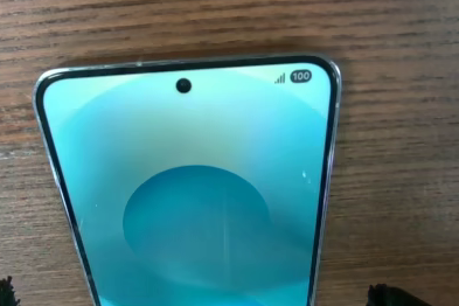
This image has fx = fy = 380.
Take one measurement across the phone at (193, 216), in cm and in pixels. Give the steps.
Real size ≈ 7.0 cm
Edges: (68, 216), (324, 216)
Size in pixels = 324 − 68 = 256 px
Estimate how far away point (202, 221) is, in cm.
10.5
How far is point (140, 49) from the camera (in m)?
0.09
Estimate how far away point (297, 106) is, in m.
0.09
